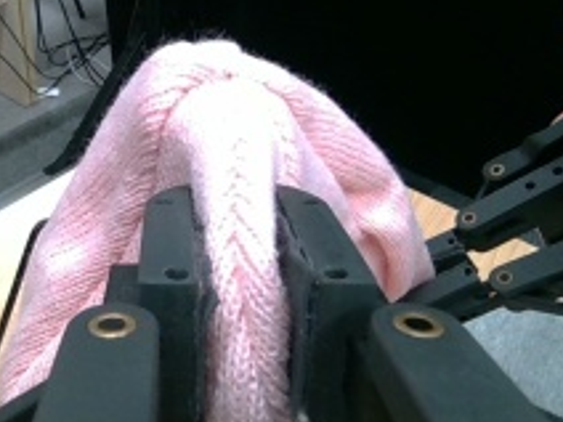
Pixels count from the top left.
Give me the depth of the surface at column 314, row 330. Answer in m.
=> 0.081 metres
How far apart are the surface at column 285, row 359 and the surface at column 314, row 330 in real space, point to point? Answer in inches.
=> 0.4 inches
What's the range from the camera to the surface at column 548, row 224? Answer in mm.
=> 234 millimetres
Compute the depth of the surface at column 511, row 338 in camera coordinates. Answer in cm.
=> 45.3 centimetres
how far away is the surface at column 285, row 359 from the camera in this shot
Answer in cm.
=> 8.6 centimetres
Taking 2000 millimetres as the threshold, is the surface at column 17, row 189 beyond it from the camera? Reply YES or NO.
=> NO
